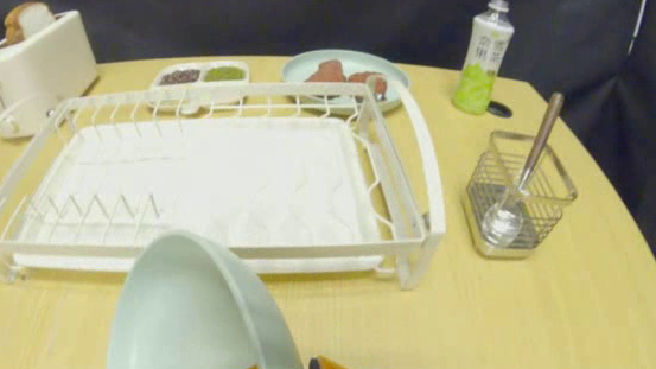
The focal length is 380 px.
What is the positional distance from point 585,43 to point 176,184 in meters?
0.969

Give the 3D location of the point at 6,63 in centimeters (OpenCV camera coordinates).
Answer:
(-42.1, -20.3, 34.7)

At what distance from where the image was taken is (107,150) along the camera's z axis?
1.398 ft

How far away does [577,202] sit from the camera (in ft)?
1.430

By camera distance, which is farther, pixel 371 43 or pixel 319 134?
pixel 371 43

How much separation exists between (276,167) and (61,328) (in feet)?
0.963

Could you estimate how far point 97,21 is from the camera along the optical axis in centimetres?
63.7

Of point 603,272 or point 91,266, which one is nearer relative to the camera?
point 91,266

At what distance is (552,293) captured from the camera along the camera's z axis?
32.2 centimetres

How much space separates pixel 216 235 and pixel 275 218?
0.060 metres

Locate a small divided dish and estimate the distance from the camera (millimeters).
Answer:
[201,76], 615 millimeters

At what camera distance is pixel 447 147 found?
19.83 inches

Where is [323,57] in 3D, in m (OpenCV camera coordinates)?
(-0.005, -0.267, 0.665)

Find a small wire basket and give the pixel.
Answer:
[527, 201]

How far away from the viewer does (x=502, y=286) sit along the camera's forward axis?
32.9 centimetres

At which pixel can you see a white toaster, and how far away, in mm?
(34, 72), 388 mm

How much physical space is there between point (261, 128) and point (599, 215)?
473mm

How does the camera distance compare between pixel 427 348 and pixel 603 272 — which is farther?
pixel 603 272

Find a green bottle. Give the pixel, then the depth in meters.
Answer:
(483,61), 0.507 meters

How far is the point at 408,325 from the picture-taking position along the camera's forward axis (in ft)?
0.959

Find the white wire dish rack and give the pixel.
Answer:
[204,180]

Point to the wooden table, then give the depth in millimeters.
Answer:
(536, 347), 276 millimeters

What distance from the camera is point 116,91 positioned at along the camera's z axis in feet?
1.880
